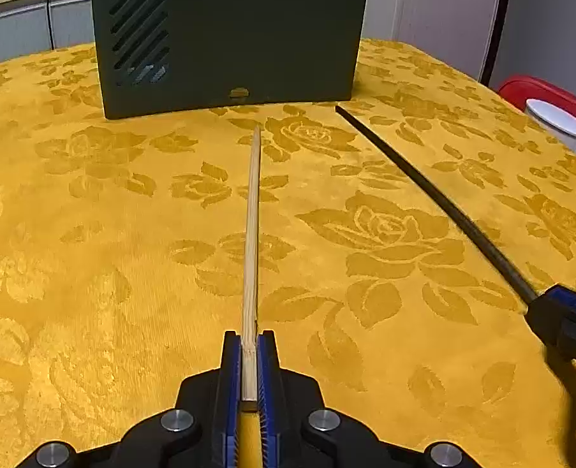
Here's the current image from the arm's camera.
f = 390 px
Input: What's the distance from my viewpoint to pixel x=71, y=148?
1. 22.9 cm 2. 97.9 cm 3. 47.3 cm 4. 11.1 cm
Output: 1
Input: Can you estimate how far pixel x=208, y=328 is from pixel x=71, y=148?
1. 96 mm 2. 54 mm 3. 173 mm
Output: 3
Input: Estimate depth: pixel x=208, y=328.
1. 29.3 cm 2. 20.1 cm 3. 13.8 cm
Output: 3
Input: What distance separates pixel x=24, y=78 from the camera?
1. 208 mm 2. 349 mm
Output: 2
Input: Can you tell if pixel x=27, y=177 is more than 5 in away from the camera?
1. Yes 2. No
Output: 1
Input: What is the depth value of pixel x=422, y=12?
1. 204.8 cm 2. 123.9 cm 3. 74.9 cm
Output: 3
